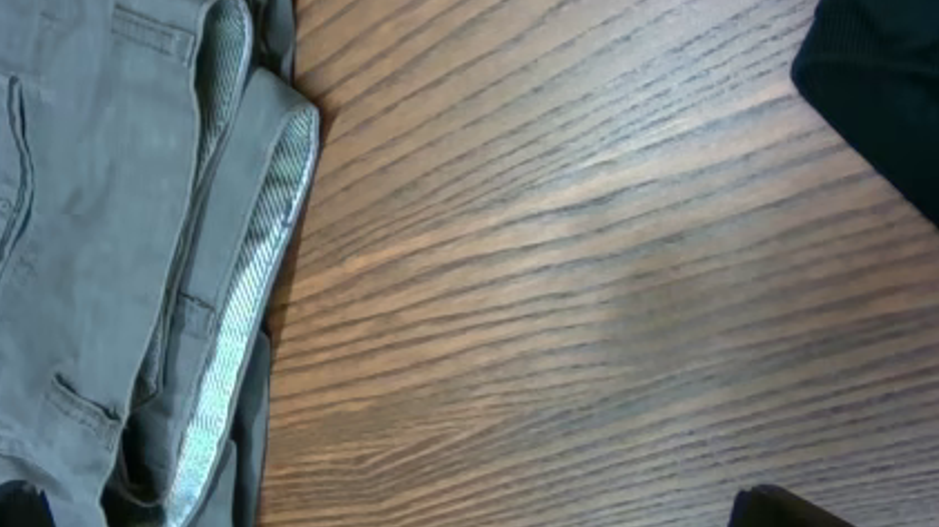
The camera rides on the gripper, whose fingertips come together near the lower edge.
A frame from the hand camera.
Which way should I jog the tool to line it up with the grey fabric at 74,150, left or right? left
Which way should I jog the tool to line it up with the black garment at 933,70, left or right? right
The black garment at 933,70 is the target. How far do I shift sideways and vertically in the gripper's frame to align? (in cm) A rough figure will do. right 13, then up 4
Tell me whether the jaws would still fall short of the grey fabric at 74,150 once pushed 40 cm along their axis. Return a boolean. false
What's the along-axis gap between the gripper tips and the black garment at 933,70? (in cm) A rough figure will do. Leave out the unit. 11
